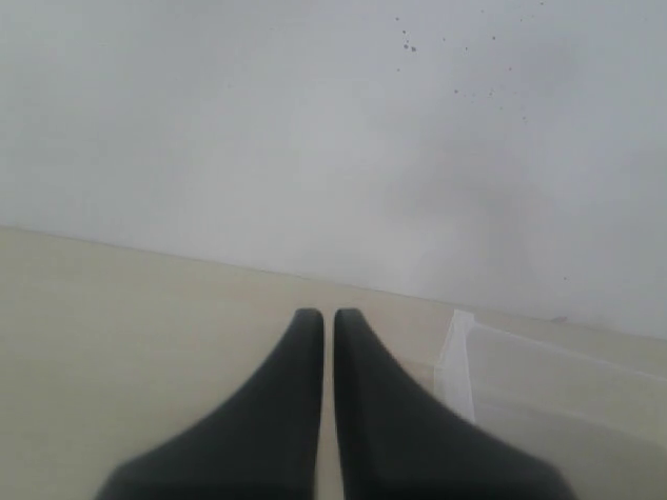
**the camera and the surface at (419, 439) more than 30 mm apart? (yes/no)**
yes

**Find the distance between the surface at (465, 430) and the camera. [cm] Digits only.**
6.8

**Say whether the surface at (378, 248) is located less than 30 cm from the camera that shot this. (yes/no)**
no

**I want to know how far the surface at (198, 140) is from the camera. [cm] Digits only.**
61.6

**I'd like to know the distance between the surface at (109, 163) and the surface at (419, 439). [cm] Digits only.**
65.5

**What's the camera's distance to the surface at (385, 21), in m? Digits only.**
0.537

